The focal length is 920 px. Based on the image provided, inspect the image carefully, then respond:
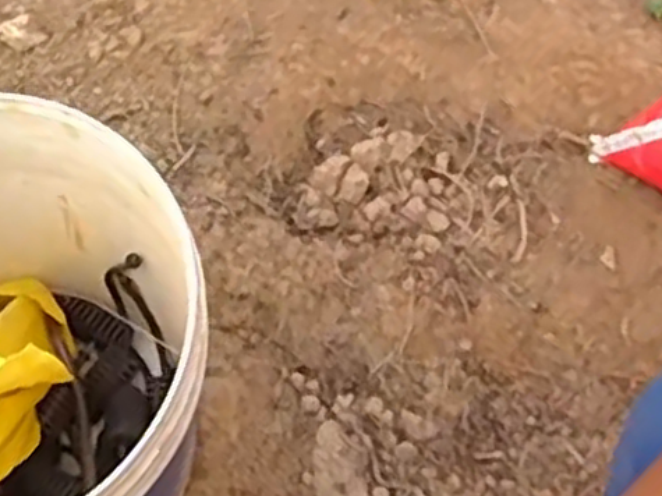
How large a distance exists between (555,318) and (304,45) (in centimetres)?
33.2

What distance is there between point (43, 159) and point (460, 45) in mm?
471

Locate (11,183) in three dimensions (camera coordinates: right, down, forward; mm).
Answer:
(-206, -42, 565)

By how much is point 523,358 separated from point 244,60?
36.1 cm

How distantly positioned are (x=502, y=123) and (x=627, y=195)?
0.12 metres

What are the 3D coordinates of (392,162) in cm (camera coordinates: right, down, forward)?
(5.2, -7.9, 84.1)

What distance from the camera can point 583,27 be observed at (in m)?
0.89

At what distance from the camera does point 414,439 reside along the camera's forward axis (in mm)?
735

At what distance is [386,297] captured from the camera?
78.5 cm

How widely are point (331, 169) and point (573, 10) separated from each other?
28.5 centimetres

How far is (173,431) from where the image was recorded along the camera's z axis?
441mm

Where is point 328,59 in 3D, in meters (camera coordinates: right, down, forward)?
(-0.005, -0.180, 0.864)

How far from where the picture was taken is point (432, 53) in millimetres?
877

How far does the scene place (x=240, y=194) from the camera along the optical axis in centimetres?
81.0

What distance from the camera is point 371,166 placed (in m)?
0.84

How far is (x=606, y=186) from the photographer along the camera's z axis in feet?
2.72

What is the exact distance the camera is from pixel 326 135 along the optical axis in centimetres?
85.2

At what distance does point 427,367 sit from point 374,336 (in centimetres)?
4.8
